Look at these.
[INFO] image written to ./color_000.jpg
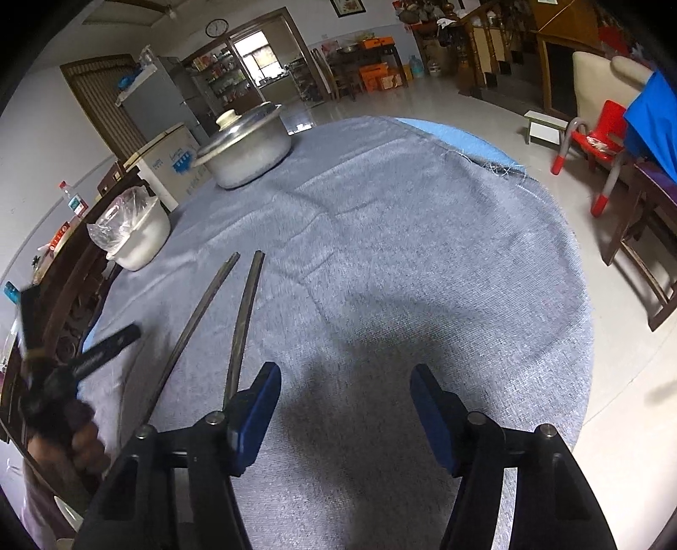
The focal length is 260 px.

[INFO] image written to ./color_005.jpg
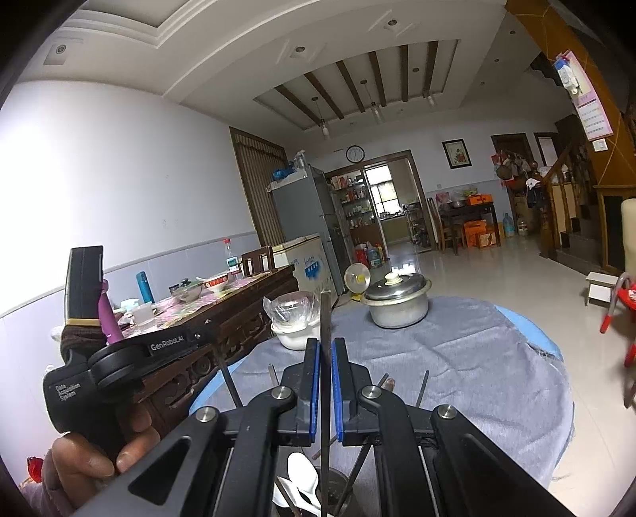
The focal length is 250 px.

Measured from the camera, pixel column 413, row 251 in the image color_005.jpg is 471.9 cm away.
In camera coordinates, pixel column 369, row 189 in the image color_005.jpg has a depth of 466.8 cm.
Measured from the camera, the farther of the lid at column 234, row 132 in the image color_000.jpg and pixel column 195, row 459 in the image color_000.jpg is the lid at column 234, row 132 in the image color_000.jpg.
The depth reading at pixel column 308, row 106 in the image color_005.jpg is 294.7 cm.
